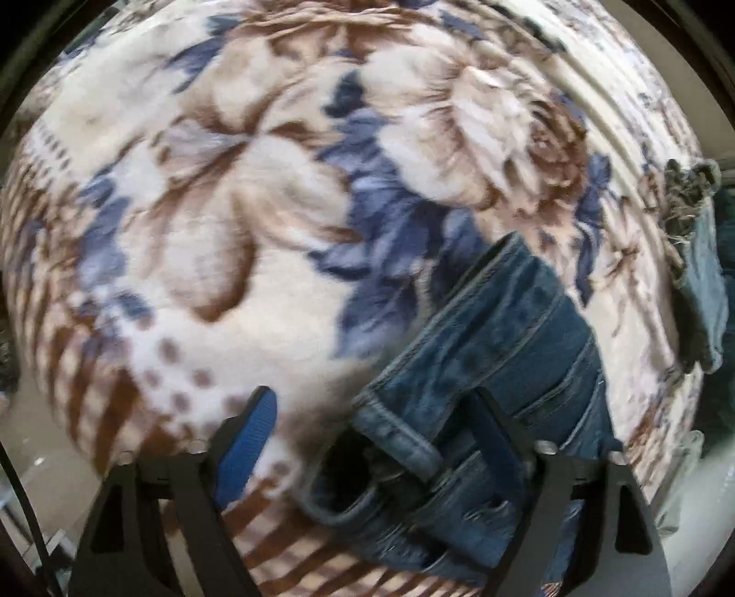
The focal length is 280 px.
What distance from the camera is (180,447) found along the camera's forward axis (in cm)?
10.6

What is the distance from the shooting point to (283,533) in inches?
4.80

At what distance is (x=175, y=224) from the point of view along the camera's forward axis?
0.106m

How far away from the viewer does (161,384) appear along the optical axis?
0.344 ft

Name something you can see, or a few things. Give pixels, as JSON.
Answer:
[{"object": "frayed hem", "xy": [684, 201]}]

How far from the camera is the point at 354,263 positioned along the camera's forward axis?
129 mm

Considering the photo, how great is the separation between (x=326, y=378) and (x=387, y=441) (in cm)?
4.3

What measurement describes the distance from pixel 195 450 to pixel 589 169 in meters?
0.305

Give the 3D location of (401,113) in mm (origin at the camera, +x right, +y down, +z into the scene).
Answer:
(17, -112, 130)

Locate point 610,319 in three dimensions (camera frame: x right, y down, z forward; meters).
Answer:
(0.201, 0.008, 0.171)

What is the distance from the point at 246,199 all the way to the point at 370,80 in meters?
0.100

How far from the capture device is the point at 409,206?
0.135 m

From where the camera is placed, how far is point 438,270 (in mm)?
139

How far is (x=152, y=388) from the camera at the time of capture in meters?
0.103

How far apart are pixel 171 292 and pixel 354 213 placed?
9.6 cm
